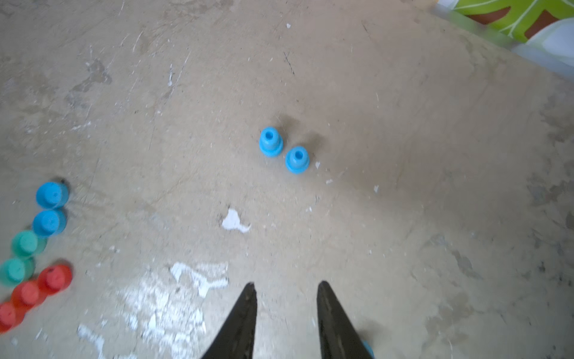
The straight-line distance between the gripper tips and the red cap at 54,278 is ten inches.
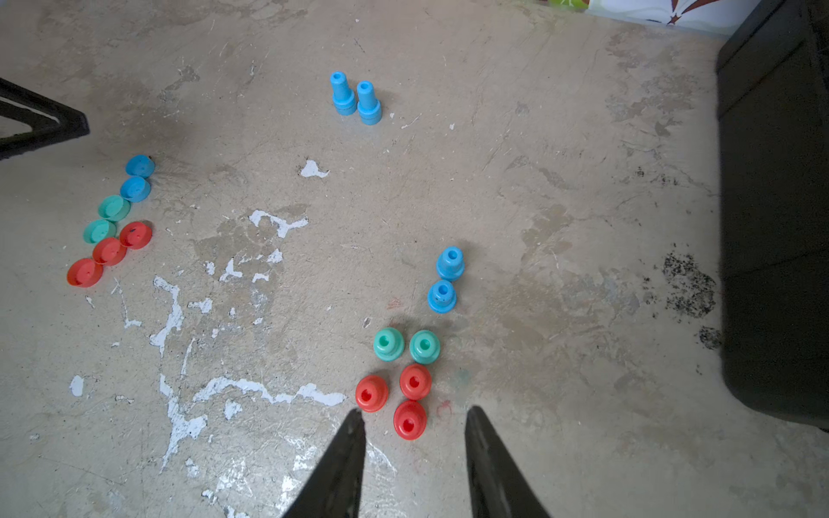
The straight-line distance between the gripper tips and the red cap at 372,389 is five inches.
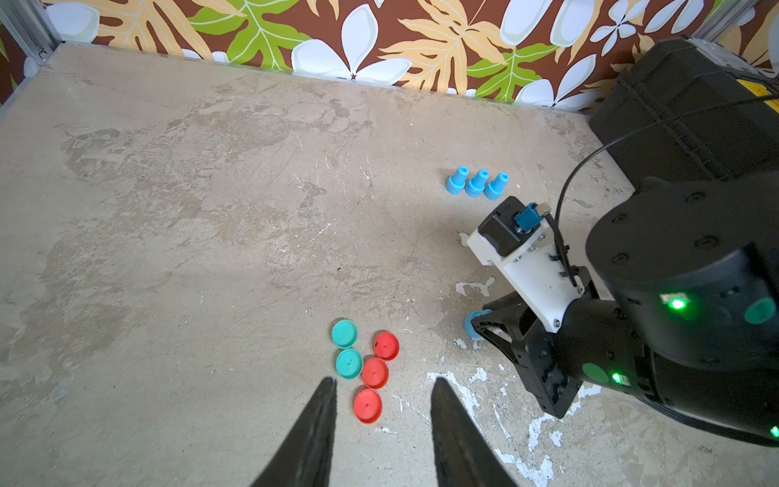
The straight-line distance between the gripper tips and the red cap at 369,399 is seven inches.
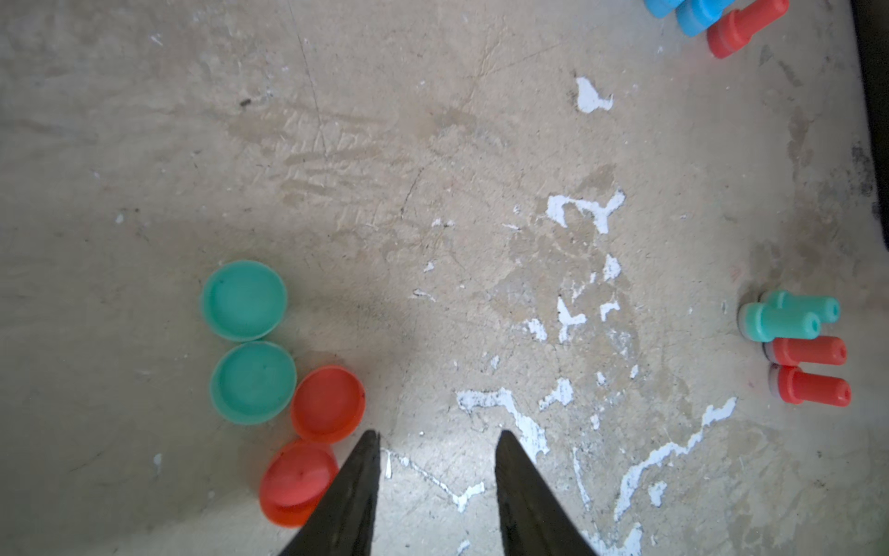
The straight-line distance between the gripper tips and the red cap at 328,404 is two inches.
